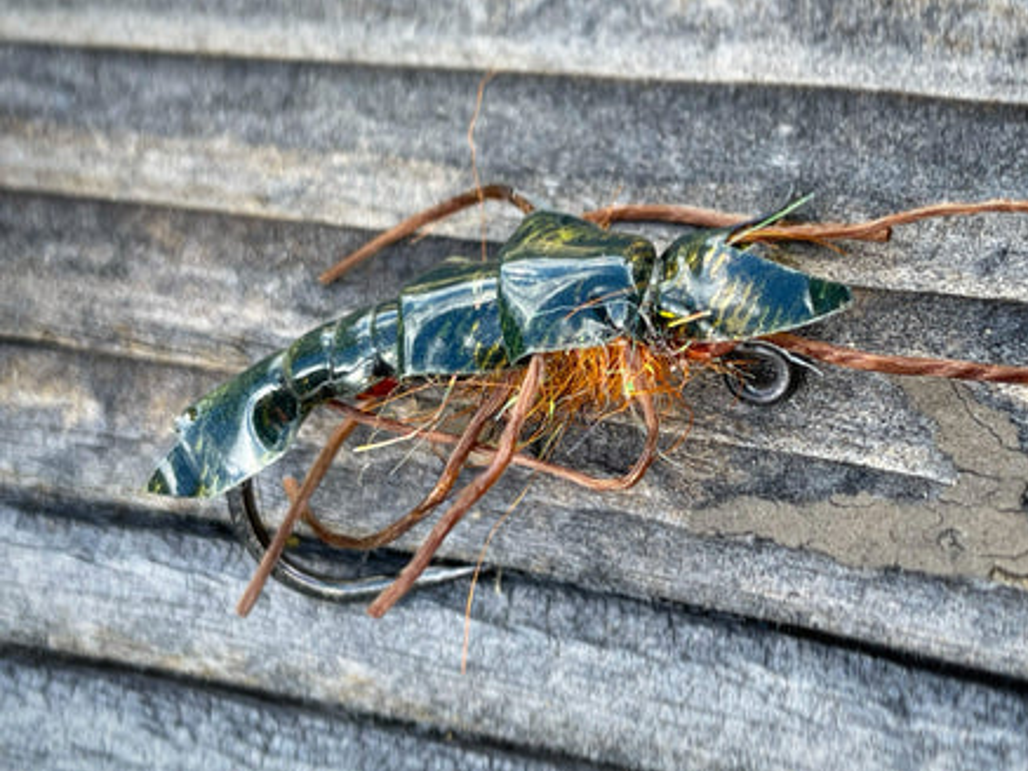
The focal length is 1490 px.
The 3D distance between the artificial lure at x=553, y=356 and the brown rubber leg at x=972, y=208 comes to 0.018 metres.
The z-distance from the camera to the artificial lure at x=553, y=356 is 0.062 metres.
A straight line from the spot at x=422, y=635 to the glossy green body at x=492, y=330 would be 0.016 metres long.
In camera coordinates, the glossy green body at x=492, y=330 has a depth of 0.061 metres.
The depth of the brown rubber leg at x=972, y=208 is 0.060 metres.
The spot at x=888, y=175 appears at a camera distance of 0.064 metres.
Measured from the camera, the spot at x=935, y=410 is 0.064 metres away.
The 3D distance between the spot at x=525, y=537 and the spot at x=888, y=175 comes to 0.023 metres.
